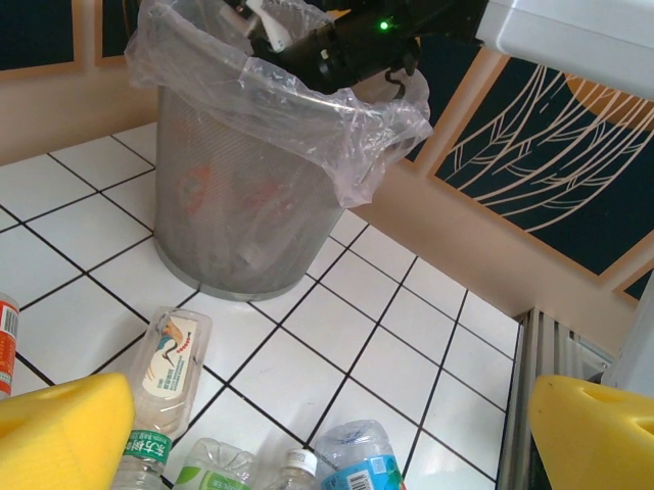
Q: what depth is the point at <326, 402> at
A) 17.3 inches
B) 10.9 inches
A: A
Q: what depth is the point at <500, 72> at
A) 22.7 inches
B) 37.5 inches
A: A
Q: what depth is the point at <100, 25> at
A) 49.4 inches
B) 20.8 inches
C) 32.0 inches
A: B
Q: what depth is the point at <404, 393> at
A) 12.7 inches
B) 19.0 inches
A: B
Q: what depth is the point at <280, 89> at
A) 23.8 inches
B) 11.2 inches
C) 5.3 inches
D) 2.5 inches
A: B
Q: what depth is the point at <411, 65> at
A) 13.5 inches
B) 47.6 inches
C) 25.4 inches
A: A
